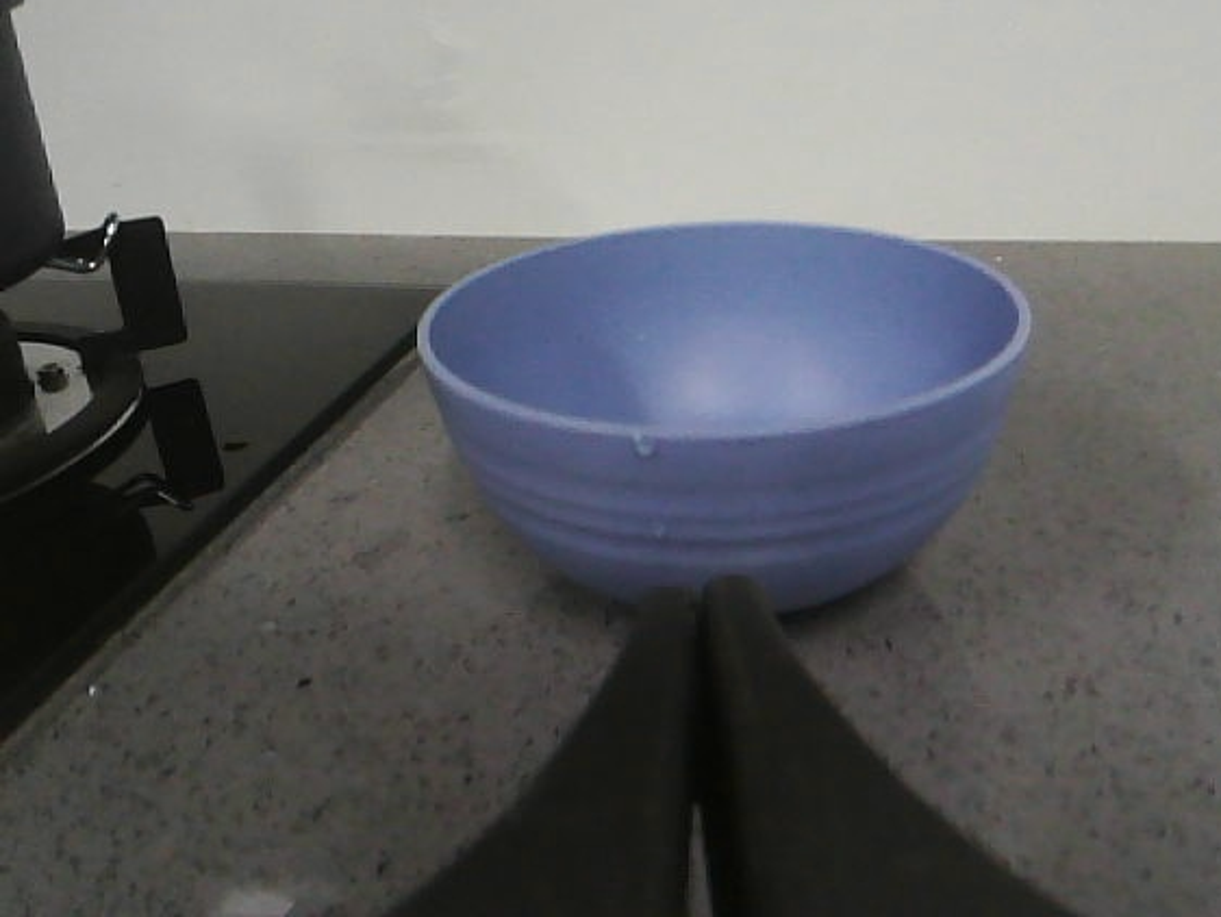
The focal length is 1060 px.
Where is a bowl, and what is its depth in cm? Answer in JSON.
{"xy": [765, 400], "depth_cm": 33.8}
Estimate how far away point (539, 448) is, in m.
0.209
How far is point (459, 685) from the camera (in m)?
0.245
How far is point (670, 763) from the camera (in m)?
0.078
